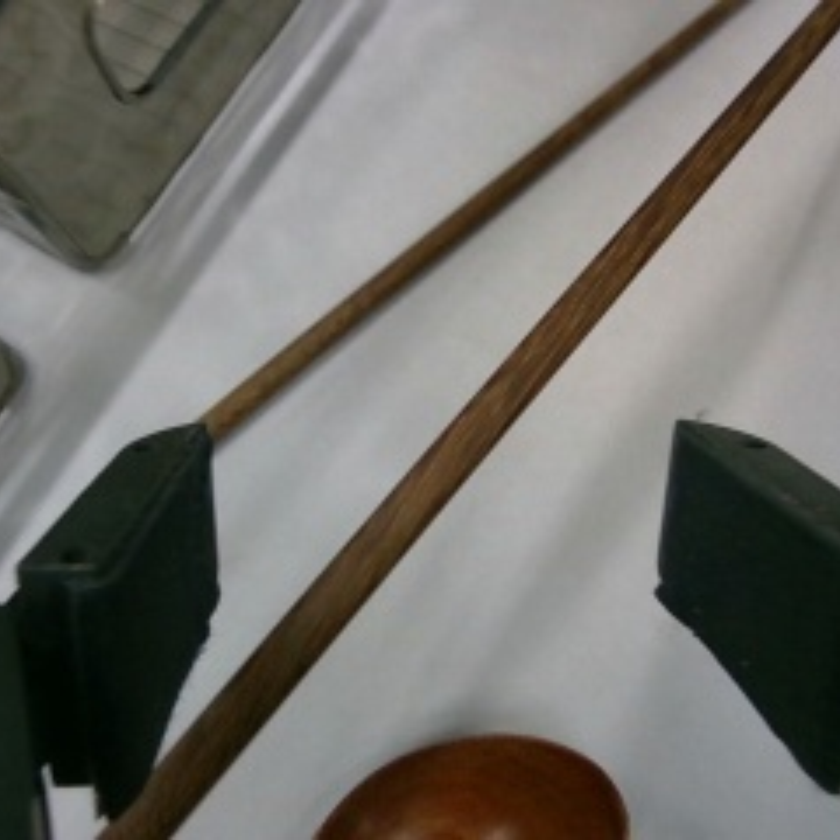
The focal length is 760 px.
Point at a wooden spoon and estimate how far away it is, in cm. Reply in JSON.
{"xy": [474, 792], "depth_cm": 15.2}
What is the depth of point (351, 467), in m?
0.186
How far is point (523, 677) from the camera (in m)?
0.169
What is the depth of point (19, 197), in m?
0.173
